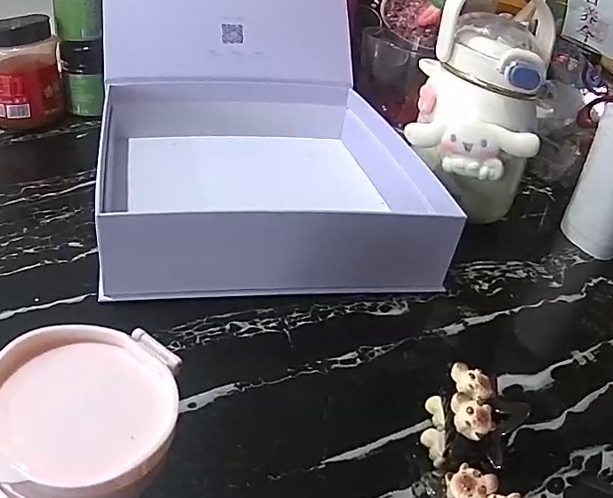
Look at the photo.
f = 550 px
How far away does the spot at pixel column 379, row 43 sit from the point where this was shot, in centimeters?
Close to 48.0cm.
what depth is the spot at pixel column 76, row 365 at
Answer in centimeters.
Its depth is about 15.2cm.
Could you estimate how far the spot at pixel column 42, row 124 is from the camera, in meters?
The camera is 0.477m from the spot at pixel column 42, row 124.
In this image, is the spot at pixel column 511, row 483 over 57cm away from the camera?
nope
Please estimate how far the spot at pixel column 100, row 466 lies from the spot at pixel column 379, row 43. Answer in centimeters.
That's roughly 44.9cm.
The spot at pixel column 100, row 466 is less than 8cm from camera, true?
nope
